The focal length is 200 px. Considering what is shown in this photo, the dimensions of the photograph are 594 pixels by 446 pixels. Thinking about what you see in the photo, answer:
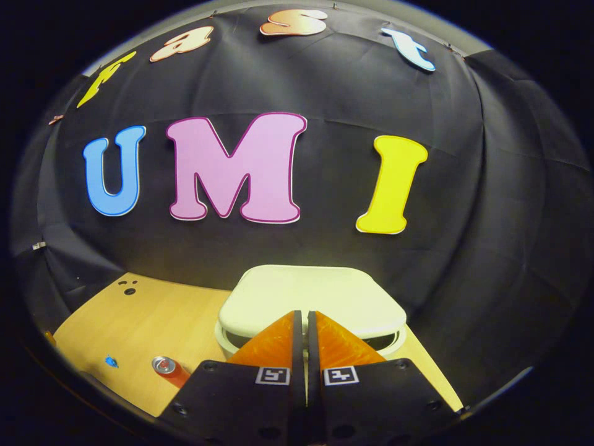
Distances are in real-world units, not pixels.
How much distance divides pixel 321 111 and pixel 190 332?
72.6 centimetres

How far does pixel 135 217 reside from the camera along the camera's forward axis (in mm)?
474

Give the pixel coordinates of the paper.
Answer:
(109, 361)

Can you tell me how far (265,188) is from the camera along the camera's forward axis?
18.24 inches

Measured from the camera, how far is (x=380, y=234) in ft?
1.71

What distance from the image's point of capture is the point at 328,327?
112 mm

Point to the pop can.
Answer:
[167,368]

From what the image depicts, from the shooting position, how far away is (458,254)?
0.55 m

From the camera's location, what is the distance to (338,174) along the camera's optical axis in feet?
1.50

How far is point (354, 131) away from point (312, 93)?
0.15 metres

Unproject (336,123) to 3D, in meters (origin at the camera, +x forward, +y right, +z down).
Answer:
(0.408, 0.092, -0.266)

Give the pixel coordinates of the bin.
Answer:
[395, 339]

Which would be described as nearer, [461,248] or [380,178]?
[380,178]

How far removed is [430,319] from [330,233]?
0.63 meters

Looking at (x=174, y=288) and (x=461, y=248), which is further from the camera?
(x=174, y=288)

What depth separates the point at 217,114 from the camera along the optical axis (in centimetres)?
38.4

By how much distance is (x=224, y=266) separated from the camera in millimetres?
561

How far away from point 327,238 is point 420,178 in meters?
0.33

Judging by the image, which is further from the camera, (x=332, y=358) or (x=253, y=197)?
(x=253, y=197)

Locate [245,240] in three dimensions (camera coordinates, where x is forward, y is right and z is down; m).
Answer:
(0.519, -0.139, 0.051)
